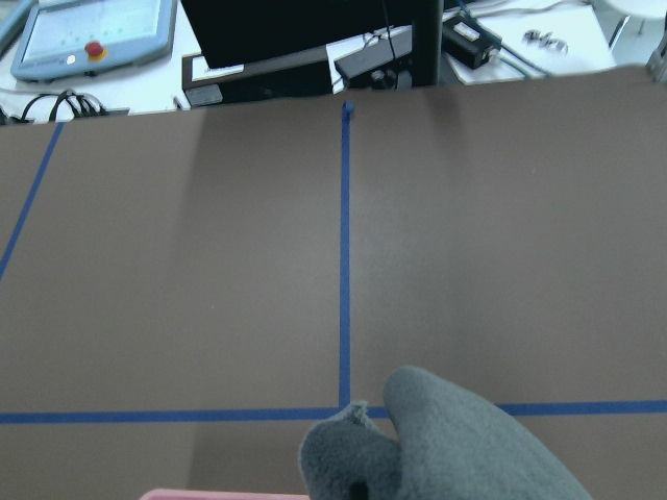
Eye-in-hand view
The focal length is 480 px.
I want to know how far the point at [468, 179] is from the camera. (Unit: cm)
53.4 cm
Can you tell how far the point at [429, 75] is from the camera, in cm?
61.1 cm
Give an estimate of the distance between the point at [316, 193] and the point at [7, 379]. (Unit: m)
0.376 m
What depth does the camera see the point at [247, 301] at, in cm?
49.9 cm
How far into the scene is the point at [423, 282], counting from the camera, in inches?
19.0 in
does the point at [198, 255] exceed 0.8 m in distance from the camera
no
